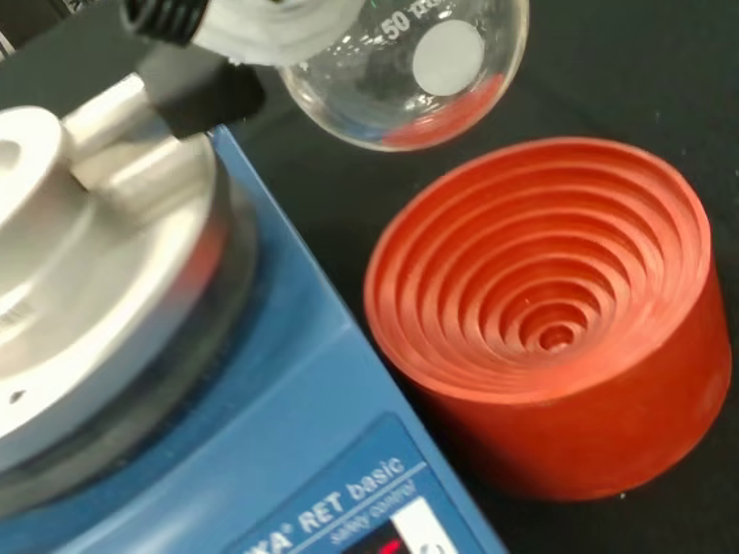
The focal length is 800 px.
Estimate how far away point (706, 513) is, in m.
0.203
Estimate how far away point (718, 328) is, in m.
0.212
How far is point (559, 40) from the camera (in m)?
0.368
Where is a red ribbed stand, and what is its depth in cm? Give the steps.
Pixel: (542, 288)
Edge pixels: (460, 168), (679, 459)
Size in the image = √((679 − 460)² + (459 − 168)²) = 364 px
True size ≈ 10.6 cm
Distance from the camera = focal length × true size / size in the image = 800 × 10.6 / 364 = 23.3 cm
